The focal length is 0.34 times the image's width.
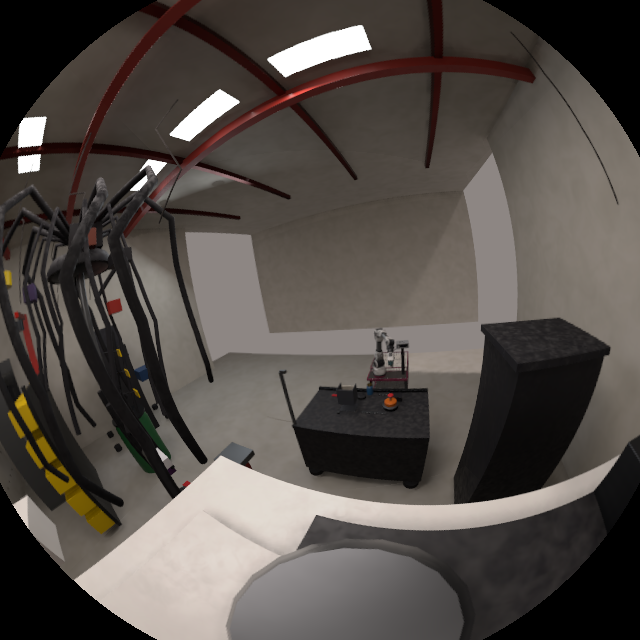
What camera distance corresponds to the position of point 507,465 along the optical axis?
79.0cm

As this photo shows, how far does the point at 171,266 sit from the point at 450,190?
869.9 centimetres

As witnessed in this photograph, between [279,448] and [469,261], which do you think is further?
[469,261]

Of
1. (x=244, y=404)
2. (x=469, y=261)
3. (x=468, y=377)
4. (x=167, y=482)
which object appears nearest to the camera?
(x=167, y=482)

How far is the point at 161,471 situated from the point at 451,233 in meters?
7.85

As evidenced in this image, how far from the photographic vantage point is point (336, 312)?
7974 millimetres

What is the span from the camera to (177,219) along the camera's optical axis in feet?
14.23

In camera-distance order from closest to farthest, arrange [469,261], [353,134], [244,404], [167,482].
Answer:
[167,482] < [353,134] < [244,404] < [469,261]

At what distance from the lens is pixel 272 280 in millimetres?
8682

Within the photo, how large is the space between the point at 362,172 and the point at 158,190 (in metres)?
4.17

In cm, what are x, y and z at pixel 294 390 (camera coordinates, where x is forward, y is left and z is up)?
(428.3, 52.6, -145.5)

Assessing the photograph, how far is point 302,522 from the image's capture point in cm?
27.0

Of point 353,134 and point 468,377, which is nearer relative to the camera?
point 353,134

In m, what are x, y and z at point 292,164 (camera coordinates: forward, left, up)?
(3.316, 0.517, 2.923)

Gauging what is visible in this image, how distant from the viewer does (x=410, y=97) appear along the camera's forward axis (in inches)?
59.00

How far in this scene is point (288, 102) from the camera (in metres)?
1.44

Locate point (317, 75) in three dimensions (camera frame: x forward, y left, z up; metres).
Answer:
(1.193, 0.026, 2.531)

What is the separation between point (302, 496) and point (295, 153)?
4142mm

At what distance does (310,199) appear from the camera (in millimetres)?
5565

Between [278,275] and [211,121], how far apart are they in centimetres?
698.2

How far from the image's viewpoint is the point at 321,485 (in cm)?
196.0

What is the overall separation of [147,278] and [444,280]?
866.8 centimetres

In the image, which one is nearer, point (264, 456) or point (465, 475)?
point (465, 475)
